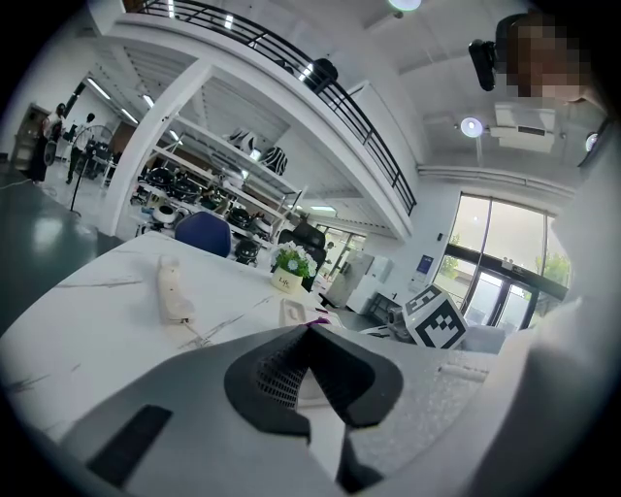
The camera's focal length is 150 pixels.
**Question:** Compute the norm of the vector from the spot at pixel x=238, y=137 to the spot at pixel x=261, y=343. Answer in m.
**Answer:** 2.158 meters.

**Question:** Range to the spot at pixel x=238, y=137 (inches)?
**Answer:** 57.0 inches.

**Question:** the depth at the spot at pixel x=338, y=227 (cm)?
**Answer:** 515.8 centimeters.

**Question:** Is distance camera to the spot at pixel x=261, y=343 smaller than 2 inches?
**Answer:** No.

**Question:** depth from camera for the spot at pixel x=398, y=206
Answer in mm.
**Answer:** 2860 millimeters.

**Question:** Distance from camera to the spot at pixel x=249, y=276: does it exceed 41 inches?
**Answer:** No.

